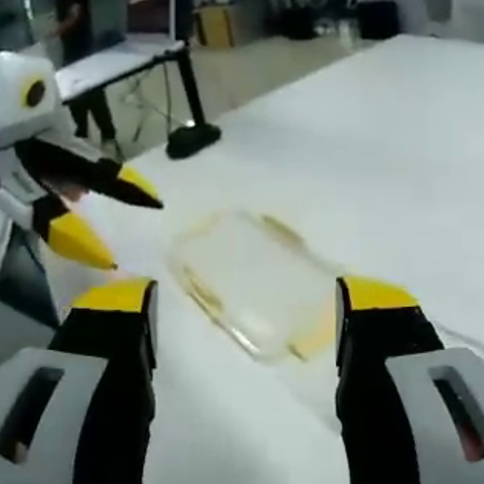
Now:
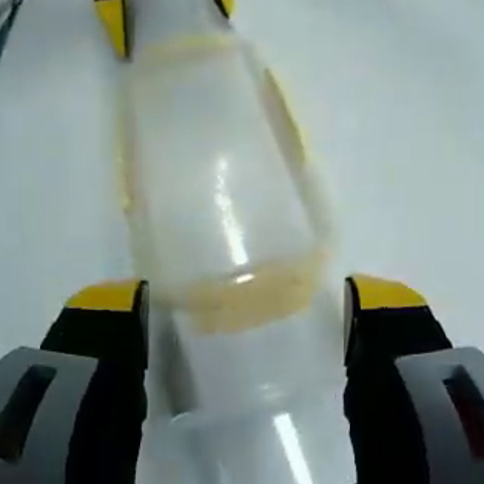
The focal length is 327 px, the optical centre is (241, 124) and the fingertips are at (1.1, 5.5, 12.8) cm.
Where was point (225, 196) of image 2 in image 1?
[276, 293]
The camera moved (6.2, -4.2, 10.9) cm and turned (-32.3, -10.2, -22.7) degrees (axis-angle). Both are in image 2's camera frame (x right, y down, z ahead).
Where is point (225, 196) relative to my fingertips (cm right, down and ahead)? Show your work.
In image 1: (276, 293)
Lens distortion: too large to triangulate
Depth ≈ 18.7 cm
Right of the camera = (x - centre x) * depth / focal length = (225 - 241) * 18.7 / 327 = -0.9 cm
Down from the camera = (y - centre y) * depth / focal length = (196 - 124) * 18.7 / 327 = 4.1 cm
From the fingertips = (right, down, depth) - fingertips = (-0.9, 4.1, 18.7) - (1.1, 5.5, 12.8) = (-2.0, -1.4, 5.9) cm
If I closed now, would that point be between the fingertips? no
